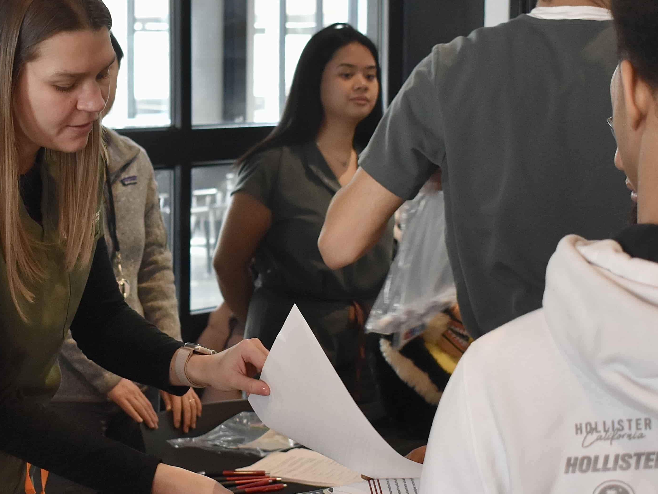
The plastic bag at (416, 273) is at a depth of 2.76 metres.
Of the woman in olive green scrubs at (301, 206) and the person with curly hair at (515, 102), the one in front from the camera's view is the person with curly hair.
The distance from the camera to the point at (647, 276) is 1.59 metres.
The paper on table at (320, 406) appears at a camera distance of 2.16 metres.
